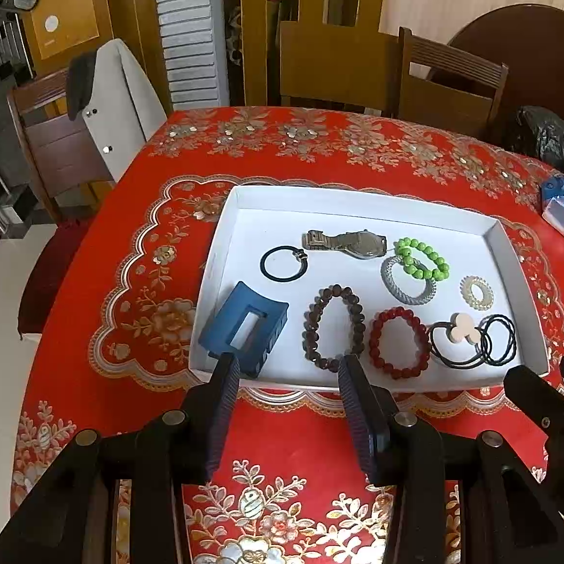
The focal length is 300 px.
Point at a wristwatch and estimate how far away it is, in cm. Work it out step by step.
Location: (347, 243)
Edge pixels: (301, 244), (386, 244)
Span in the image = 386 - 301 = 85 px
True span ≈ 8.9 cm
Distance from the camera = focal length × true span / span in the image = 300 × 8.9 / 85 = 31.4 cm
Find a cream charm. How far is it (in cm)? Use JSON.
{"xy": [472, 341], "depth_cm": 25.4}
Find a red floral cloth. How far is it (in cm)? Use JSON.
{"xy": [291, 441], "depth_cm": 21.2}
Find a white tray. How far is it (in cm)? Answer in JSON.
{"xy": [460, 247], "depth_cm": 32.0}
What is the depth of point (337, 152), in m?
0.411
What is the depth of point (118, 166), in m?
0.694
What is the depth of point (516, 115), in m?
0.571
